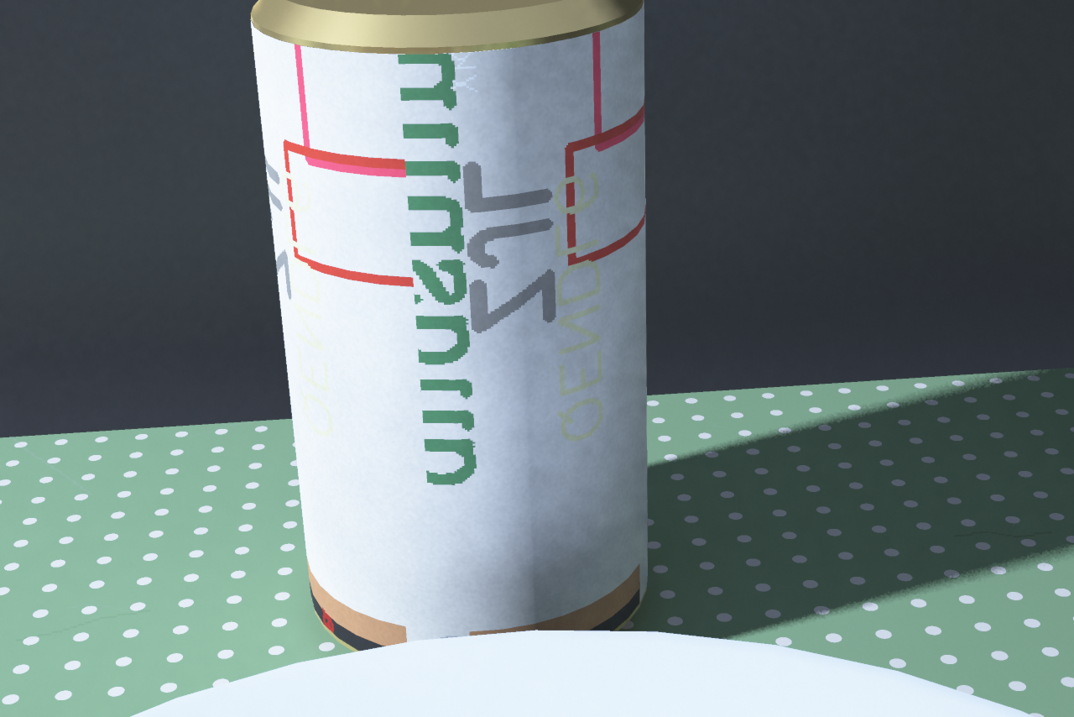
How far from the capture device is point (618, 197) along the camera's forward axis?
27.6 centimetres

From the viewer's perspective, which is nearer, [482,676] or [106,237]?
[482,676]

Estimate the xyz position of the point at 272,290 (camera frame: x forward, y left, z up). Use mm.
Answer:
(436, 70, 18)

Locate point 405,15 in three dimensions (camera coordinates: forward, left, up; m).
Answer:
(0.252, 0.020, 0.052)

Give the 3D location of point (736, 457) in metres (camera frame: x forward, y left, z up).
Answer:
(0.378, -0.045, -0.023)

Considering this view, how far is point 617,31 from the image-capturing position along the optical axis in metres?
0.26

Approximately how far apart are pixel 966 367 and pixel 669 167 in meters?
0.10

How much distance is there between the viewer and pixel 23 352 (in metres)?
0.44

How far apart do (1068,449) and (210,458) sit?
0.646 ft

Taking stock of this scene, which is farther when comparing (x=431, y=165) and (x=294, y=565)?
(x=294, y=565)

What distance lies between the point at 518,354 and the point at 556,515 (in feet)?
0.11

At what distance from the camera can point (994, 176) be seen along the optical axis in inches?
17.30

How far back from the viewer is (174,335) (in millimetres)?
439

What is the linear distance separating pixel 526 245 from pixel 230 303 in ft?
0.62

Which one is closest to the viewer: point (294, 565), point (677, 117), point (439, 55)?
point (439, 55)

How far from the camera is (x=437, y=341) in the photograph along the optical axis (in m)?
0.27

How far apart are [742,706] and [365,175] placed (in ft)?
0.34

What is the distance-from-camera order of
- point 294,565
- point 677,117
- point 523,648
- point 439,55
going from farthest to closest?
point 677,117, point 294,565, point 523,648, point 439,55

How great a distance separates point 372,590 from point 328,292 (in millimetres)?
56

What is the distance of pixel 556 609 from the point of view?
295 mm

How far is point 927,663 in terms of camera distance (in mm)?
303

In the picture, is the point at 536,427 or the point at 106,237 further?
the point at 106,237

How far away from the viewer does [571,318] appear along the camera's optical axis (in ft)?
0.90
